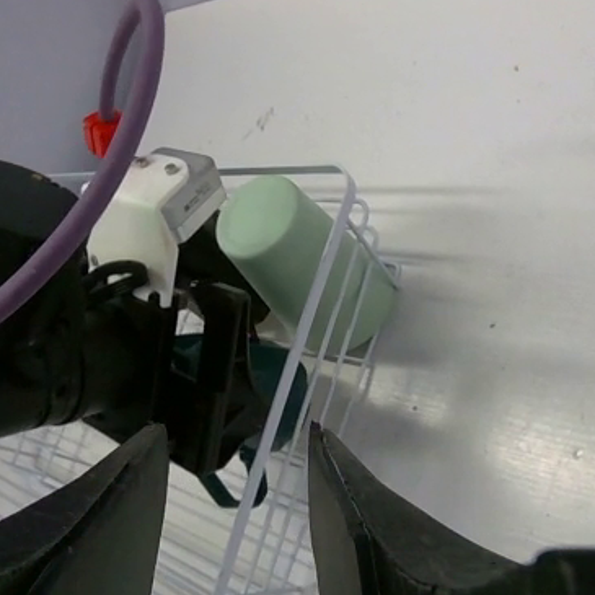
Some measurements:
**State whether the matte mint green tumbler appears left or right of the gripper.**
right

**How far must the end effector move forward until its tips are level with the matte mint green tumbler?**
22.5 centimetres

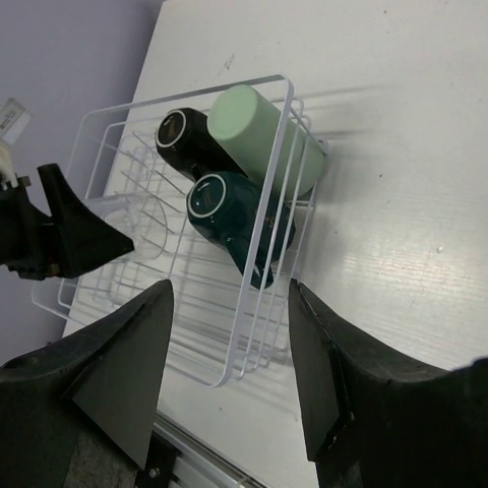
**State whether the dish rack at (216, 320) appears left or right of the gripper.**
left

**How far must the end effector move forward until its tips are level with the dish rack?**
17.3 centimetres

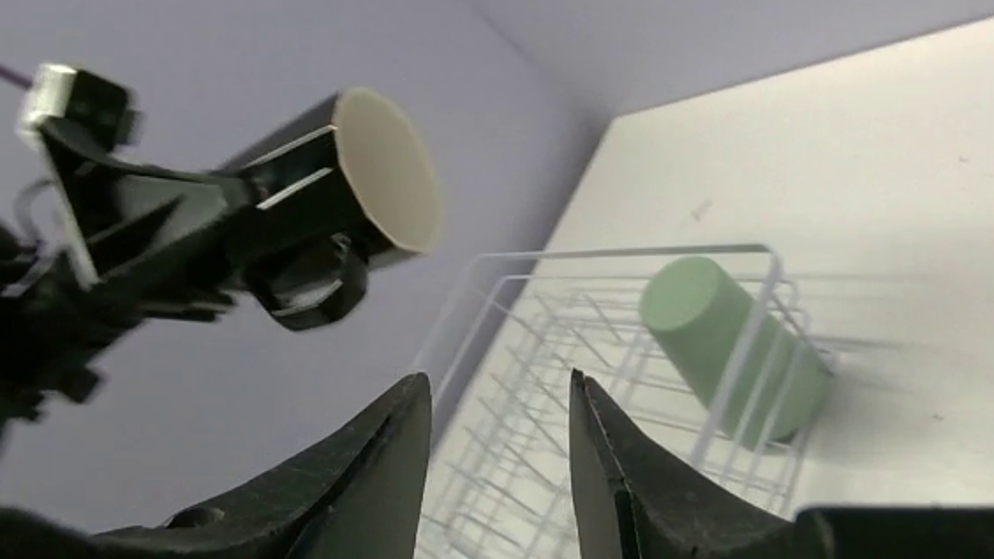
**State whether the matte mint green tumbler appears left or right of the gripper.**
right

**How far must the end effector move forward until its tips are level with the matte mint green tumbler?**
19.1 centimetres

